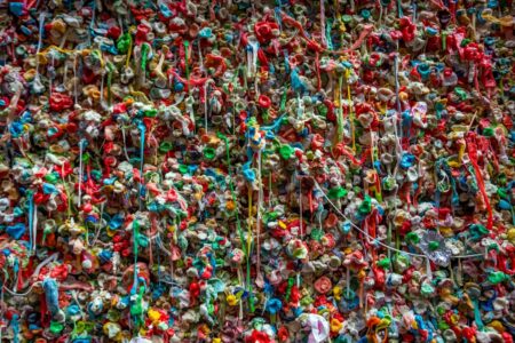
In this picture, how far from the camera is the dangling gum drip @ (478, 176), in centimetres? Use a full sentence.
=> In this image, the depth of the dangling gum drip @ (478, 176) is roughly 148.1 centimetres.
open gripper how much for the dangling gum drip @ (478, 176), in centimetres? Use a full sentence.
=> The physical width of the dangling gum drip @ (478, 176) comes out to 1.3 centimetres.
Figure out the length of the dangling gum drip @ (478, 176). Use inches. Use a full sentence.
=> Measured along its longest side, the dangling gum drip @ (478, 176) is about 7.1 inches.
